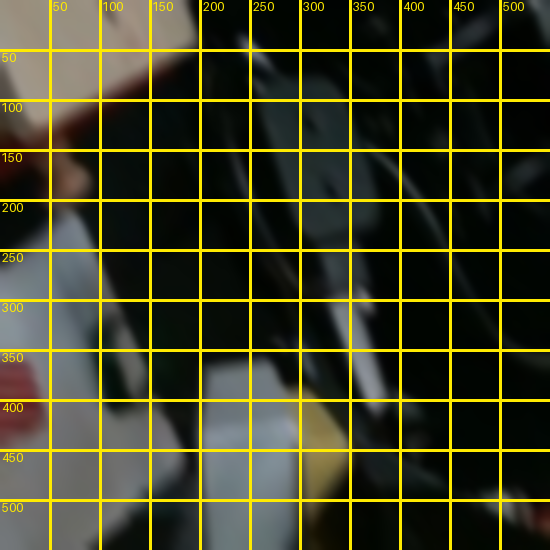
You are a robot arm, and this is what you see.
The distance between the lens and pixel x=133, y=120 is 460 mm.
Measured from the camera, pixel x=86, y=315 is 369 mm away.
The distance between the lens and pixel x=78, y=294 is 368 mm.
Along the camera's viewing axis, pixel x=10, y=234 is 337 mm out.
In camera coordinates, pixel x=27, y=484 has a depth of 304 mm.
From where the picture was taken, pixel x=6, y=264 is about 328 mm away.
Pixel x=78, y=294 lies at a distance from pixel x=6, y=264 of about 48 mm.
